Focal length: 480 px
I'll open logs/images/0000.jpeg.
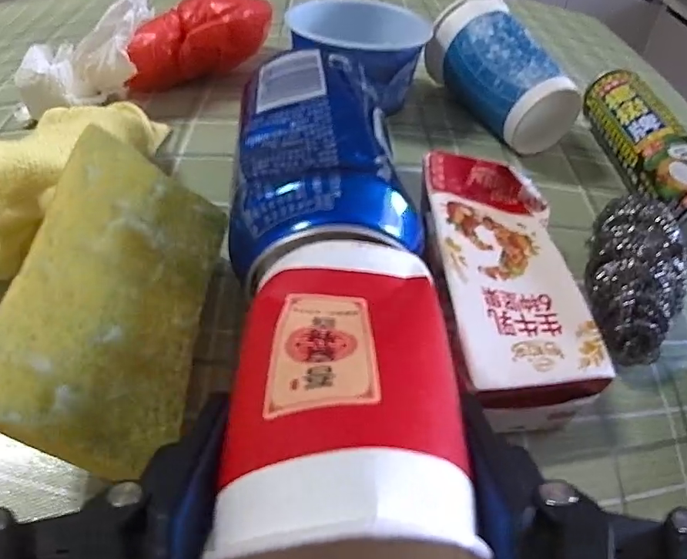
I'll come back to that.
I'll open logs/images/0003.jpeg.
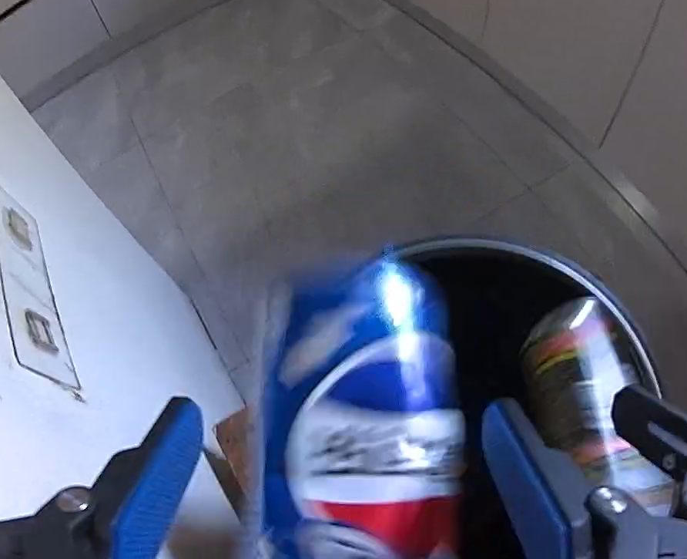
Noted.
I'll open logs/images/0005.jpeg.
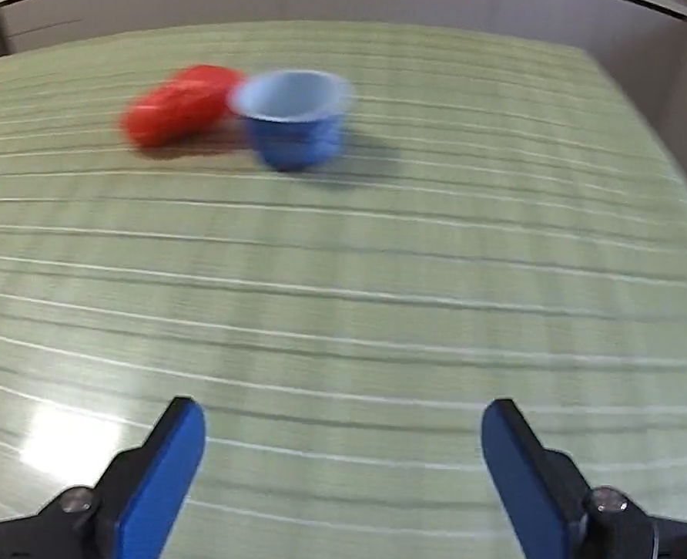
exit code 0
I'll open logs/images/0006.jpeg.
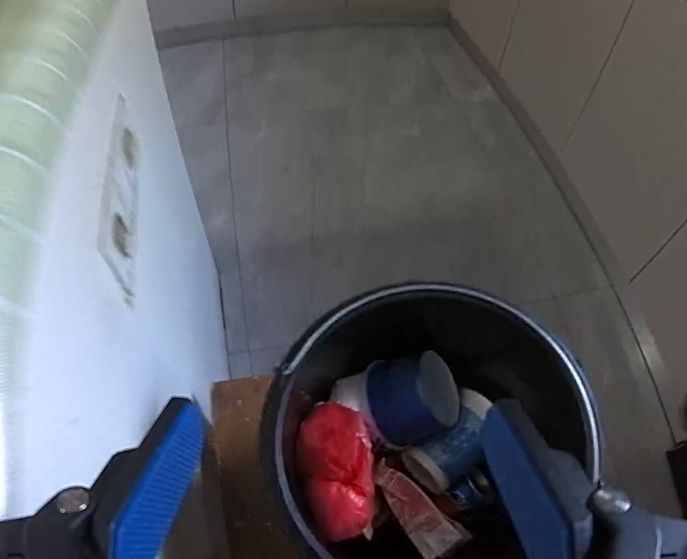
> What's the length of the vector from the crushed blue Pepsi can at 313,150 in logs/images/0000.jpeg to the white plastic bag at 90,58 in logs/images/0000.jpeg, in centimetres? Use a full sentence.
From the crushed blue Pepsi can at 313,150 in logs/images/0000.jpeg to the white plastic bag at 90,58 in logs/images/0000.jpeg it is 17.7 centimeters.
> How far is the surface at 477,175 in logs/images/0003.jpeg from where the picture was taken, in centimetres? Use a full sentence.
Relative to the camera, the surface at 477,175 in logs/images/0003.jpeg sits at a depth of 112.5 centimeters.
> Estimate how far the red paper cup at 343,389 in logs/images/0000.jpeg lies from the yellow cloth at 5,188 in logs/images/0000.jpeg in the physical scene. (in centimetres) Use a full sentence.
The direct distance between the yellow cloth at 5,188 in logs/images/0000.jpeg and the red paper cup at 343,389 in logs/images/0000.jpeg works out to 14.4 centimeters.
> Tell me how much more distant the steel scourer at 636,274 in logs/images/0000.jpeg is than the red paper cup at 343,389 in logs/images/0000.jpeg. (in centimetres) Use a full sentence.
The distance from the camera to the steel scourer at 636,274 in logs/images/0000.jpeg exceeds that to the red paper cup at 343,389 in logs/images/0000.jpeg by 7.1 centimeters.
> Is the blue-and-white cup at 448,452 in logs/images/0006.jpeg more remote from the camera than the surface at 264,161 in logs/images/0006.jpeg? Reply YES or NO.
NO
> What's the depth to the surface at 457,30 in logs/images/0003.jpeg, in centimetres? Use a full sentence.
Relative to the camera, the surface at 457,30 in logs/images/0003.jpeg sits at a depth of 123.0 centimeters.
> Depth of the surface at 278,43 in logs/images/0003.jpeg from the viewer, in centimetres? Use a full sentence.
From where the picture was taken, the surface at 278,43 in logs/images/0003.jpeg is about 142.5 centimeters away.
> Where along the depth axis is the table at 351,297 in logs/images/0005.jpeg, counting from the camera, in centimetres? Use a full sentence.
The distance between the lens and the table at 351,297 in logs/images/0005.jpeg is 28.2 centimeters.
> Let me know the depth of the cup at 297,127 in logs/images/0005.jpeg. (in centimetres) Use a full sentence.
Relative to the camera, the cup at 297,127 in logs/images/0005.jpeg sits at a depth of 32.2 centimeters.
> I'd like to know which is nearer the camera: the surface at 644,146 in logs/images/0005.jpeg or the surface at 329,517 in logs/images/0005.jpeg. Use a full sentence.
Measured from the camera, the closer of the surface at 644,146 in logs/images/0005.jpeg and the surface at 329,517 in logs/images/0005.jpeg is the surface at 329,517 in logs/images/0005.jpeg.
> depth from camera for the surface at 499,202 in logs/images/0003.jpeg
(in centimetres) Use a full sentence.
From where the picture was taken, the surface at 499,202 in logs/images/0003.jpeg is about 108.7 centimeters away.
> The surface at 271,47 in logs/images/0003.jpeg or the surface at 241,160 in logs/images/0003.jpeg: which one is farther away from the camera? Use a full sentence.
Between the surface at 271,47 in logs/images/0003.jpeg and the surface at 241,160 in logs/images/0003.jpeg, the more distant from the lens is the surface at 271,47 in logs/images/0003.jpeg.
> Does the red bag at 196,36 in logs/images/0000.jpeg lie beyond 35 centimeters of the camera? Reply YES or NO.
NO
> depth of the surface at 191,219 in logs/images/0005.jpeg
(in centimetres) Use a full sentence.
From where the picture was taken, the surface at 191,219 in logs/images/0005.jpeg is about 32.2 centimeters away.
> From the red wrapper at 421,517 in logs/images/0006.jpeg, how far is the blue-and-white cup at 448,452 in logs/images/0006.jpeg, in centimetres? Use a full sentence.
The red wrapper at 421,517 in logs/images/0006.jpeg and the blue-and-white cup at 448,452 in logs/images/0006.jpeg are 6.8 centimeters apart.
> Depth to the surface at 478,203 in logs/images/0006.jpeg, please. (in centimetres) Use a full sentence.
The surface at 478,203 in logs/images/0006.jpeg sits 130.8 centimeters from the camera.
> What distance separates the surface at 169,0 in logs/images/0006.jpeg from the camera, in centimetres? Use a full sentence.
The photo places the surface at 169,0 in logs/images/0006.jpeg at a depth of 147.1 centimeters.
